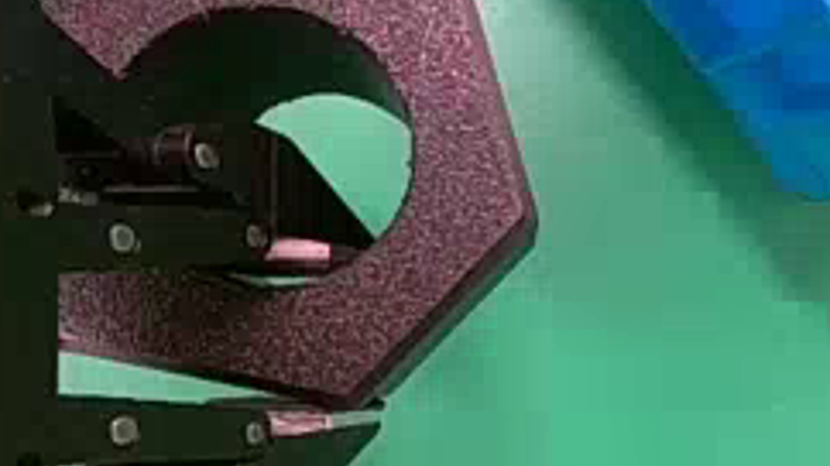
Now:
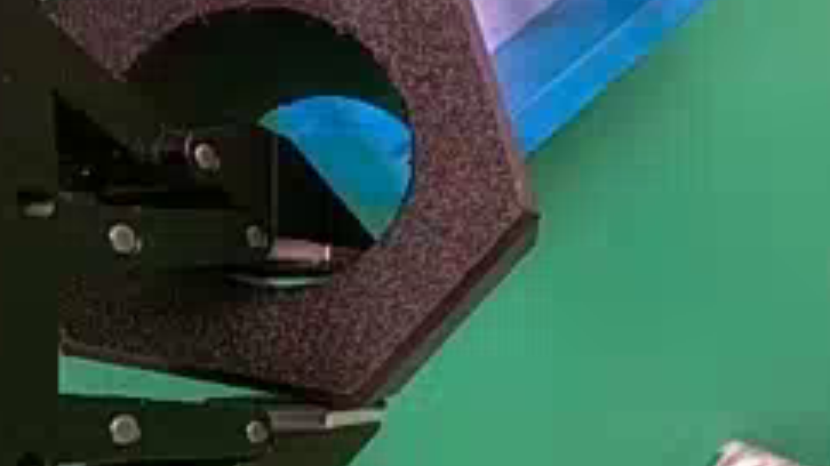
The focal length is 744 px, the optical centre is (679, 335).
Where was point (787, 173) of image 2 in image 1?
out of view
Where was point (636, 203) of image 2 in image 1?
out of view
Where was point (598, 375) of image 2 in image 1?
out of view
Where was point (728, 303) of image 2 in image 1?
out of view
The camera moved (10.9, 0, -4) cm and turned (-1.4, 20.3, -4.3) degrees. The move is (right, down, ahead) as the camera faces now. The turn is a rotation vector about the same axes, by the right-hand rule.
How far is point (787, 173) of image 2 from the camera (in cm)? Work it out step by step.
Same point in image 1: out of view, so can't triangulate
Depth by eye ≈ 61.9 cm
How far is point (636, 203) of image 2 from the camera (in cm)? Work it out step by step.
Same point in image 1: out of view, so can't triangulate
Depth by eye ≈ 51.9 cm
